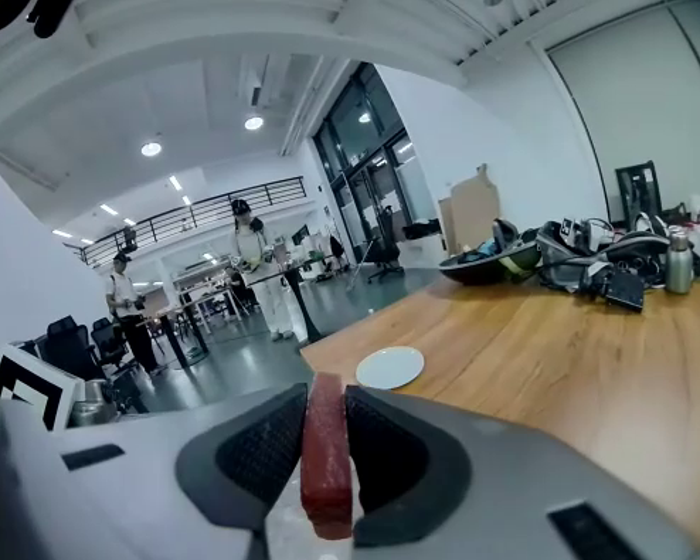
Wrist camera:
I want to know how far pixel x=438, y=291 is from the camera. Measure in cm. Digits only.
87.4
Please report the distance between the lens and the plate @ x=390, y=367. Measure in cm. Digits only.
46.8
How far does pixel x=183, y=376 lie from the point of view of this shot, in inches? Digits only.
80.5
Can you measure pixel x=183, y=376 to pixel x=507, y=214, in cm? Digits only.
472.1
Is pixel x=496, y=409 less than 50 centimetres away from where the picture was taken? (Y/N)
Y
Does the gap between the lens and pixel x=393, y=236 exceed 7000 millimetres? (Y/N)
N
